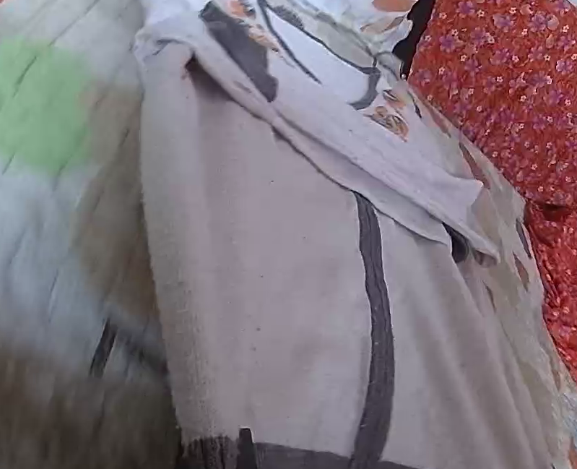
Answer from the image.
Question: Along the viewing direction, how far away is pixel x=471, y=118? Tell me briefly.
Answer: Estimated at 79.7 cm.

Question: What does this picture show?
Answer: A pale pinkish garment with dark grey trim lies spread out on patterned bedding, with red floral fabric beside it.

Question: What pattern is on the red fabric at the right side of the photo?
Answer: It has a pattern of small flowers.

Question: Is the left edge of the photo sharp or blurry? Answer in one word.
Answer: Blurry

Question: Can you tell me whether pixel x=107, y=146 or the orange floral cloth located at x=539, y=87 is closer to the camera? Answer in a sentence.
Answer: Pixel x=107, y=146 is closest.

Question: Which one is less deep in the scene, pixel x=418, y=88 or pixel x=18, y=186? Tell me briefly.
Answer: Should be pixel x=18, y=186.

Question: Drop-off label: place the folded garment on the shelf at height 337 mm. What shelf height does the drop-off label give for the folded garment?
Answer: The label gives a shelf height of 337 mm.

